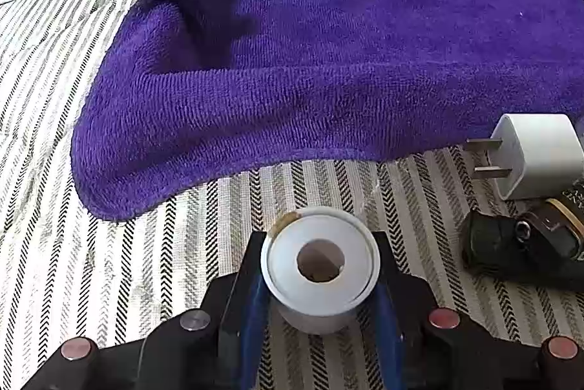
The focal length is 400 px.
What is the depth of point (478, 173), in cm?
13.4
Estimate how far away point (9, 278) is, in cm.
11.4
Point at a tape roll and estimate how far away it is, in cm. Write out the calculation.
Location: (322, 259)
Endpoints: (269, 232), (364, 300)
Apparent span = sqrt((364 - 269)^2 + (300 - 232)^2) = 117 px
Actual span: about 3.0 cm
Depth = focal length * actual span / apparent span = 400 * 3.0 / 117 = 10.3 cm
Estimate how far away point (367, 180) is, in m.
0.145
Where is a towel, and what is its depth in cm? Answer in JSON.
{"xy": [429, 28], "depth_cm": 19.7}
